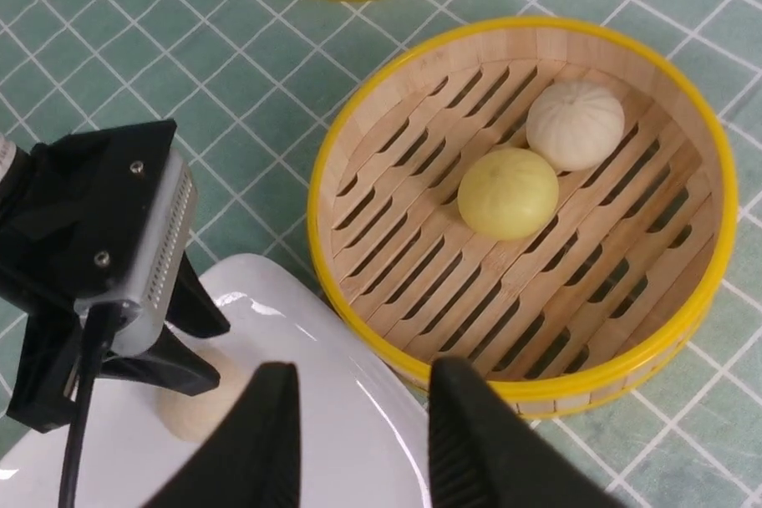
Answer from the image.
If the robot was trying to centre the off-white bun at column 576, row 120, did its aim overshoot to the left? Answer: Yes
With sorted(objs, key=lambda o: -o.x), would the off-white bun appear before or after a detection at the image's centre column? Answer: Before
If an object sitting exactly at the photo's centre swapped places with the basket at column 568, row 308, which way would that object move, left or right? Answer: Right
